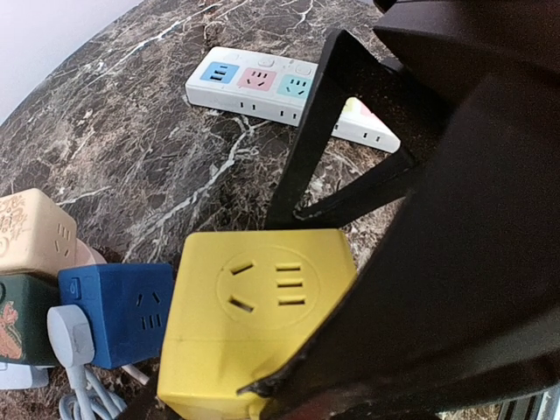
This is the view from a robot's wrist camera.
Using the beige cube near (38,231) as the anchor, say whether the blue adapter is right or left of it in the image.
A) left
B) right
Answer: B
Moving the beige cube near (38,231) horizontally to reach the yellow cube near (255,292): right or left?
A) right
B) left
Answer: A
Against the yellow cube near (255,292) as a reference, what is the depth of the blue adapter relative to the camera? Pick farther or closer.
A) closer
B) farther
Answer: B
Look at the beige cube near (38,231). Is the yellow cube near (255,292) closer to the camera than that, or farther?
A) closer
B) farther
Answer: A
